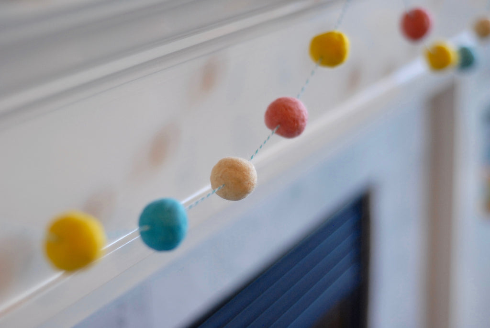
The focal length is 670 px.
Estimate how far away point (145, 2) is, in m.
0.300
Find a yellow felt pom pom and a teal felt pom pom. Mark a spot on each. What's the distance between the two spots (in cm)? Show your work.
Yellow felt pom pom: pixel (74, 241), depth ≈ 26.9 cm
Teal felt pom pom: pixel (163, 224), depth ≈ 29.1 cm
Difference across the image ≈ 3.3 cm
Depth difference = 29.1 − 26.9 = 2.2 cm
Distance = √(difference across the image² + depth difference²) = √(3.3² + 2.2²) = 4.0 cm
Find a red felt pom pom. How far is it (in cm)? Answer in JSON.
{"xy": [286, 117], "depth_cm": 34.7}
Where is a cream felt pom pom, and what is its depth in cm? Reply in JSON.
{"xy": [233, 178], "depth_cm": 31.2}
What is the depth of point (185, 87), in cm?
34.8
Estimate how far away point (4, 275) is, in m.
0.293
